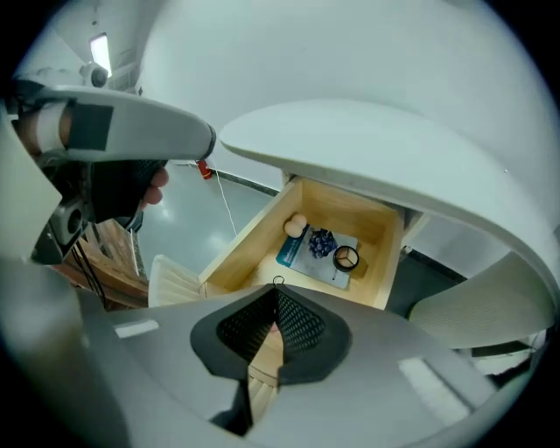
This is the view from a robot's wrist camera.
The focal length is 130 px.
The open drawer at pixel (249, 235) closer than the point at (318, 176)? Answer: No
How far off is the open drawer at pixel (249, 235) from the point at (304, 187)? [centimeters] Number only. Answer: 16.4
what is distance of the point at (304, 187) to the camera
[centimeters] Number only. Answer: 29.1
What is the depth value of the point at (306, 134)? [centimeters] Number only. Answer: 9.4
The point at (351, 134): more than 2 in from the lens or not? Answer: Yes
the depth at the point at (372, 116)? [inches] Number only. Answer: 5.1
